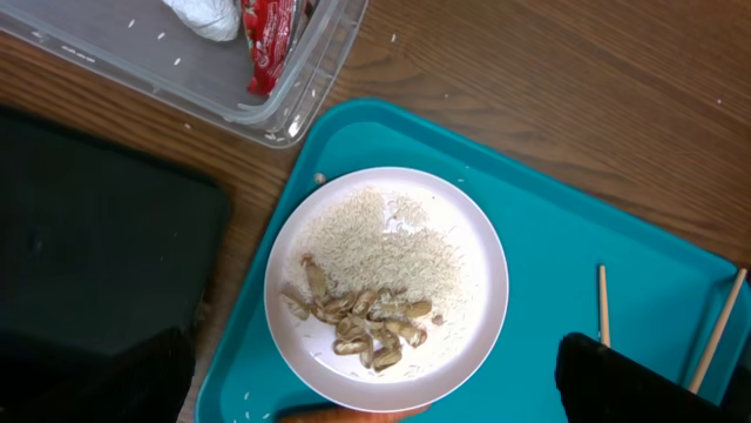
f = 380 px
Which thirds line could the white tissue at pixel (x=209, y=17) reach without crossing the centre of the frame: left or right?

left

Does a rightward nudge carry the white tissue at pixel (x=209, y=17) away from the centre or toward the centre of the image?

toward the centre

